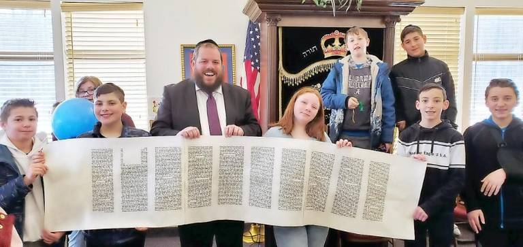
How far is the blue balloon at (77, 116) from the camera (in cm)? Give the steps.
Endpoints: (51, 120), (97, 120)
Actual size ≈ 28.1 cm
Size in pixels = 97 - 51 = 46 px
Focal length ≈ 390 px
Distance from the camera = focal length * actual size / size in pixels = 390 * 28.1 / 46 = 238.2 cm
